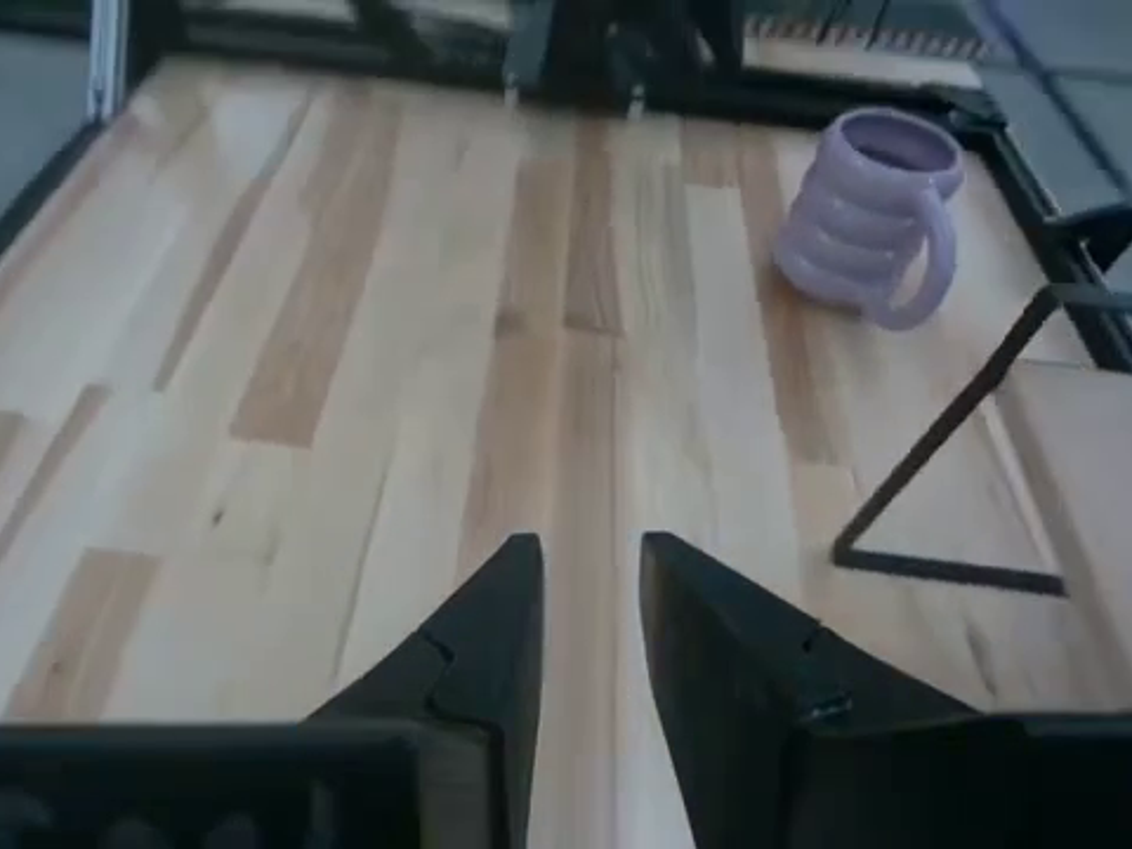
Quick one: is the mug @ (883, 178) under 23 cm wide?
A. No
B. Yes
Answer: B. Yes
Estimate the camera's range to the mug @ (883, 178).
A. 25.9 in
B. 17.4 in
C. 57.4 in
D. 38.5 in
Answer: B. 17.4 in
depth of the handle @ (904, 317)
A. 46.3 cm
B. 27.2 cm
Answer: A. 46.3 cm
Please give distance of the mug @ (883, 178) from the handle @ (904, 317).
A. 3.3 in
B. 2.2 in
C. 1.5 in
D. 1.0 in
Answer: A. 3.3 in
